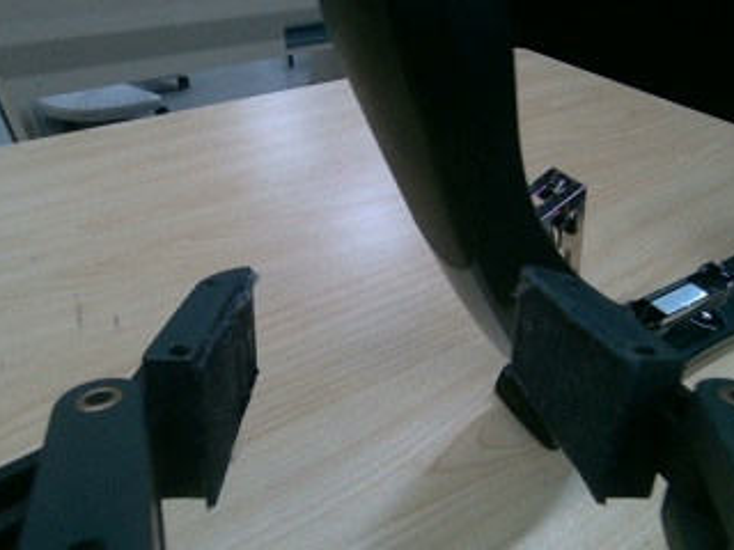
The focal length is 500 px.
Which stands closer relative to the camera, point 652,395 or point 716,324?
point 652,395

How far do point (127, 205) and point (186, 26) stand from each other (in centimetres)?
121.0

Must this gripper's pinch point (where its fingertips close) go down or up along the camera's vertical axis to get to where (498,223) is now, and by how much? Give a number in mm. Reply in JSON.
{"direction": "up", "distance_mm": 19}

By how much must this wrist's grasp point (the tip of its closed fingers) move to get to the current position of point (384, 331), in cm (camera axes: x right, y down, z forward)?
(0.8, 2.7, 18.8)

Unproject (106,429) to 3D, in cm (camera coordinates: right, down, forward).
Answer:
(-3.2, 1.9, 5.9)

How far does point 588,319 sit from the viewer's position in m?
0.08

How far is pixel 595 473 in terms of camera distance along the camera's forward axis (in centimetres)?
7.9

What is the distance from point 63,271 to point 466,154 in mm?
322

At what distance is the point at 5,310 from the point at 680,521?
1.162ft

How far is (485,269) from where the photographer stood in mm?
126

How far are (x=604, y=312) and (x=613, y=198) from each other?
1.273 feet

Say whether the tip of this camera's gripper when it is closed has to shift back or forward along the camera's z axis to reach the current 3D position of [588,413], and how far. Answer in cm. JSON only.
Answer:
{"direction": "back", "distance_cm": 3.4}

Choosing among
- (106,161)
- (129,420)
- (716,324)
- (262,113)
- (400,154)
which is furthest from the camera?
(262,113)

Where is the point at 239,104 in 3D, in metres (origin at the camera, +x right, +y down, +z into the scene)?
(-0.144, -0.193, 0.551)

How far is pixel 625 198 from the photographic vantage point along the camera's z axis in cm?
42.8

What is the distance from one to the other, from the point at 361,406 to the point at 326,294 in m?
0.09

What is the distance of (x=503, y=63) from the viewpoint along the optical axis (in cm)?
9.1

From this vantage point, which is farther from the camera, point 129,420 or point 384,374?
point 384,374

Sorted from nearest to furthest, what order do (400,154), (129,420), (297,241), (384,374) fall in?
1. (129,420)
2. (400,154)
3. (384,374)
4. (297,241)

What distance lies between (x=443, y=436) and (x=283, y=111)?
16.19 inches

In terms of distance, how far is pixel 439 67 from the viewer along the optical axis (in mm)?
88

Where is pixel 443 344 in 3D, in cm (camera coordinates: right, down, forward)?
(4.4, 4.1, 29.6)

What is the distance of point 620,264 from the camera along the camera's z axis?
0.36 metres

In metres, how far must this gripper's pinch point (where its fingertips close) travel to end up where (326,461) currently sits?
0.15

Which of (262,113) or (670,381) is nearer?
(670,381)

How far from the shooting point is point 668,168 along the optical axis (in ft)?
1.55

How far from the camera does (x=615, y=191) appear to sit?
0.44m
